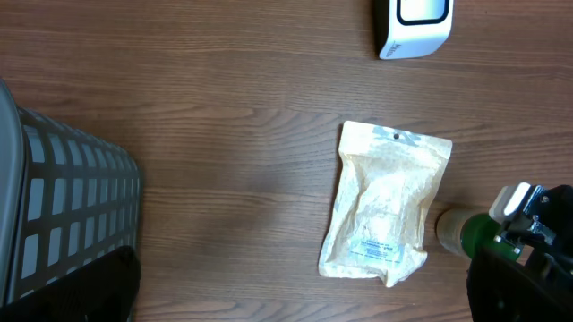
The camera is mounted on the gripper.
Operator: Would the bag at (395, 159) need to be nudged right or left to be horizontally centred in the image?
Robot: left
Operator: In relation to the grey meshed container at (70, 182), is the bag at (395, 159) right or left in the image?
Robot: right
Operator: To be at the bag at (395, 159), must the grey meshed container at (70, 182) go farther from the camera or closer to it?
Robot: farther
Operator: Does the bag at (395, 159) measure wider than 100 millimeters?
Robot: yep
